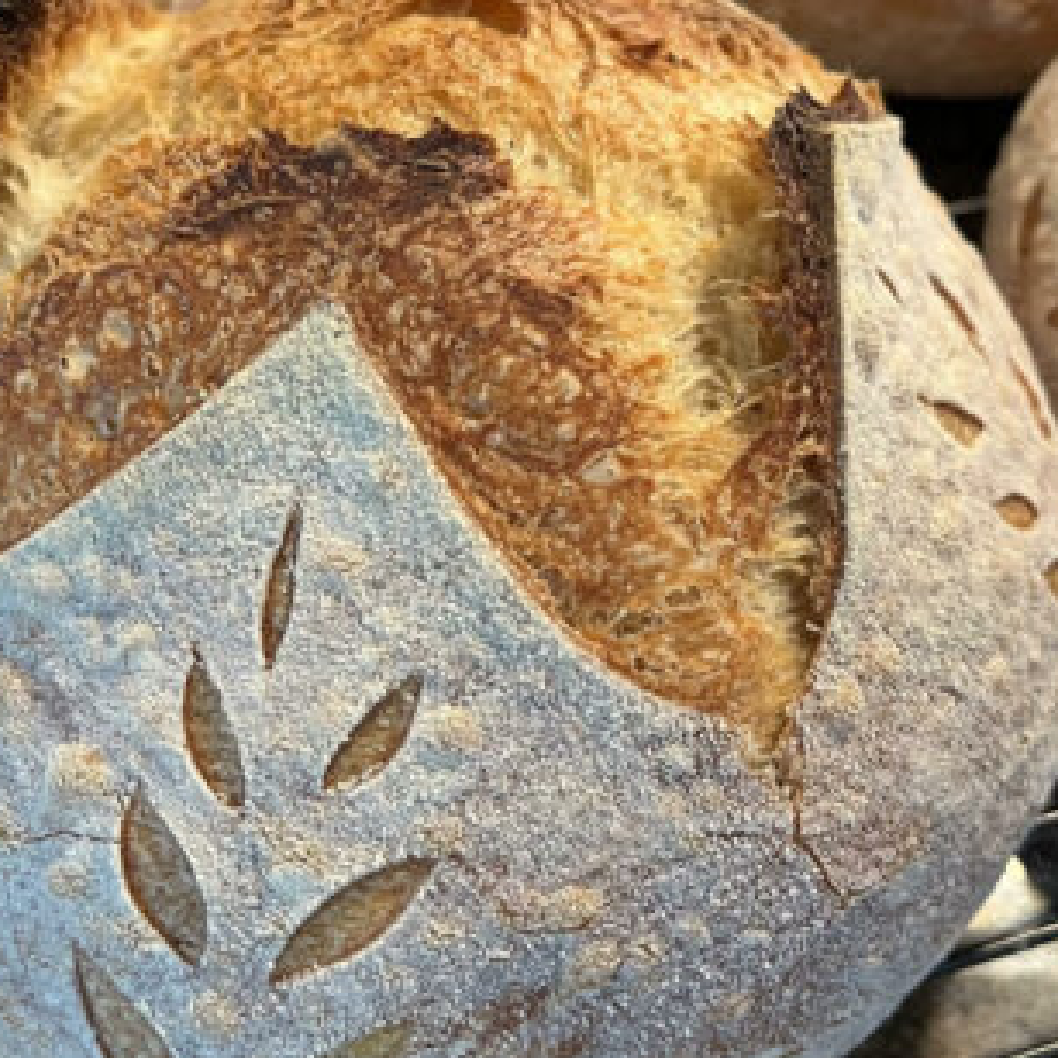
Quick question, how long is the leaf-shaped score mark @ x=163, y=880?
2.8 cm
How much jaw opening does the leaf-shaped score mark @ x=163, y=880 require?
1.1 cm
